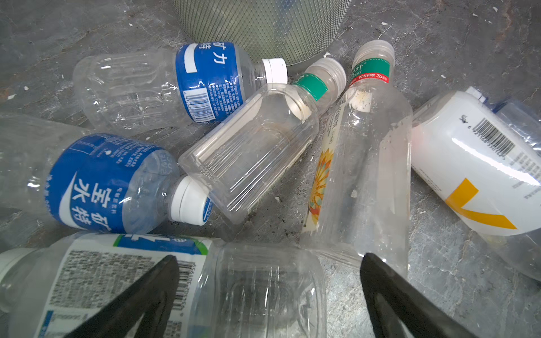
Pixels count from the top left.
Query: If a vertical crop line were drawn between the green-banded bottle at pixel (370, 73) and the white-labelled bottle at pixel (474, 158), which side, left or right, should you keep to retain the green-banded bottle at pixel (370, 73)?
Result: Left
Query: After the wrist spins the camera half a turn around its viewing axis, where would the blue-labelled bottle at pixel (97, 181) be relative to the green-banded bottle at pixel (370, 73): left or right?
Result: Right
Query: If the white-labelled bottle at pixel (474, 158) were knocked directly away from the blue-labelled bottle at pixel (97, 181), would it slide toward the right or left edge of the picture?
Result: Right
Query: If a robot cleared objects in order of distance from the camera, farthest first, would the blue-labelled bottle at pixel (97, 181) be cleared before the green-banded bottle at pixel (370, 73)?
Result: No
